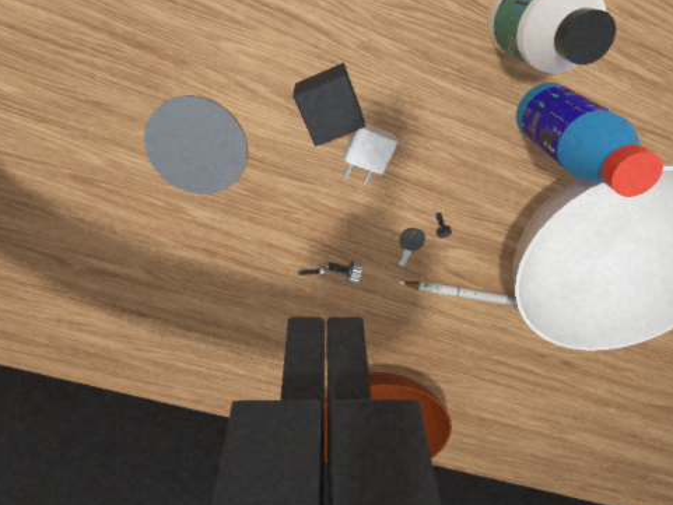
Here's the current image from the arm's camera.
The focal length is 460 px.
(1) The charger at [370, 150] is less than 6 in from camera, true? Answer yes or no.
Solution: No
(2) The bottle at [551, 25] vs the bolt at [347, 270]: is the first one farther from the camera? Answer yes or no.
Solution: No
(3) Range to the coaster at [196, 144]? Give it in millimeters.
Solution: 410 mm
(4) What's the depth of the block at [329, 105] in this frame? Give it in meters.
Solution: 0.356 m
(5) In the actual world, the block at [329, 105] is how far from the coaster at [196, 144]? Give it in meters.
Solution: 0.132 m
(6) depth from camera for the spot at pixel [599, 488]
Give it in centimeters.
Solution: 72.9 cm
